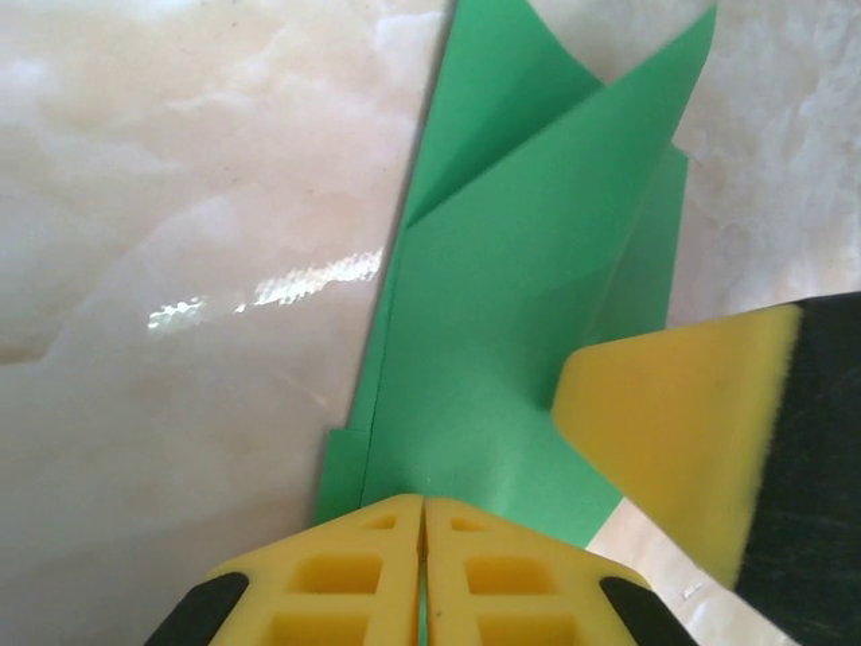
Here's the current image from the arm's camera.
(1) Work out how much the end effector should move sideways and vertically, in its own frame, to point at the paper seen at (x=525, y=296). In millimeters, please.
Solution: 21 mm right, 27 mm up.
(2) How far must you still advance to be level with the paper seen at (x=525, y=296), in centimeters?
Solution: 3.8 cm.
